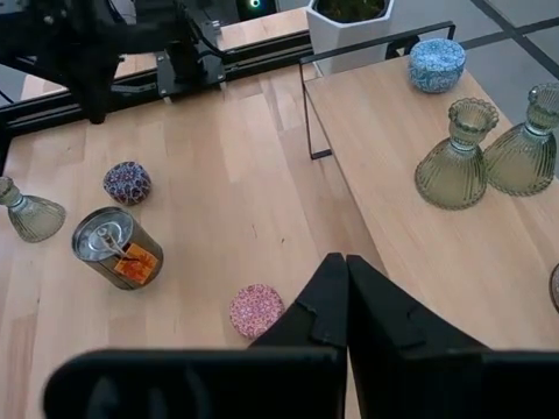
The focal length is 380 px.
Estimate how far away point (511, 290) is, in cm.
30.9
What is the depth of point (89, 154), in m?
0.648
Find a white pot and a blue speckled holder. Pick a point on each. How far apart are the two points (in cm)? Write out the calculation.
White pot: at (334, 35), depth: about 55.7 cm
Blue speckled holder: at (438, 54), depth: about 42.8 cm
Offset in the image plane: about 13.6 cm
Depth offset = 55.7 - 42.8 = 12.9 cm
Distance = sqrt(offset in the image plane^2 + depth offset^2) = sqrt(13.6^2 + 12.9^2) = 18.7 cm
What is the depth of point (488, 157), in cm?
36.1
